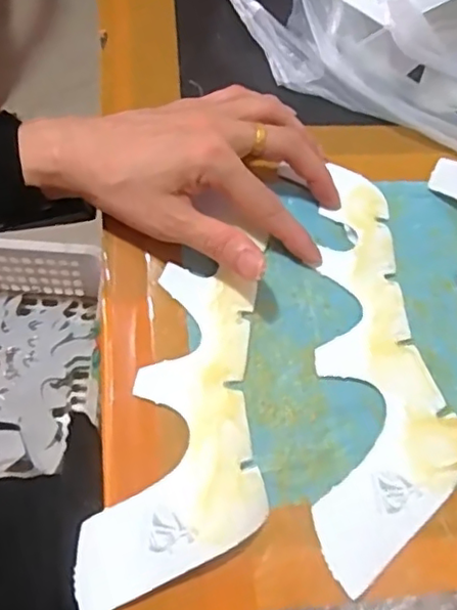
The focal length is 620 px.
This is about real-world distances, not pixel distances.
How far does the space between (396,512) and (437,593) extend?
0.118ft

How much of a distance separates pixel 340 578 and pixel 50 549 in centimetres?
28.7

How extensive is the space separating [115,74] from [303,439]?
243 mm

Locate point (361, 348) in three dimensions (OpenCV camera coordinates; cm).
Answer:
(7.0, 2.0, 35.2)

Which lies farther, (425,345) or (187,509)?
(425,345)

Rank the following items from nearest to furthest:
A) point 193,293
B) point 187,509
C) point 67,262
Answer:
1. point 187,509
2. point 193,293
3. point 67,262

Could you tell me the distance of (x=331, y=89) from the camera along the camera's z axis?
1.289 feet

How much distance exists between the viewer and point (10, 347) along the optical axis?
0.953 m

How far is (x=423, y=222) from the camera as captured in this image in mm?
380

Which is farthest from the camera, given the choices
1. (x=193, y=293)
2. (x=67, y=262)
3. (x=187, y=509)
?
(x=67, y=262)

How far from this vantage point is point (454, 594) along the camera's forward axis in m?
0.326

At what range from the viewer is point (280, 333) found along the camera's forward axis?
0.349m

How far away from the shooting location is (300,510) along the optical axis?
327 millimetres

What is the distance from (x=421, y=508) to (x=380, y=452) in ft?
0.097

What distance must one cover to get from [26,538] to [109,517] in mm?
247

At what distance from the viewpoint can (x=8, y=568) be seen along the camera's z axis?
50.7 cm

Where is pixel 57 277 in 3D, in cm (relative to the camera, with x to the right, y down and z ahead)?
(-26.2, -4.6, 93.9)

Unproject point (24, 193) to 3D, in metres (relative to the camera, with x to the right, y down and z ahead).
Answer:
(-0.111, -0.061, 0.322)

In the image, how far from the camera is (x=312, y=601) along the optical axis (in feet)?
1.035

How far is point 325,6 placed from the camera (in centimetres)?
38.9

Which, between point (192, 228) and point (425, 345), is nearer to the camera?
point (192, 228)

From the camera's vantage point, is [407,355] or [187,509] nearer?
[187,509]

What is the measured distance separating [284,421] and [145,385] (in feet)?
0.240
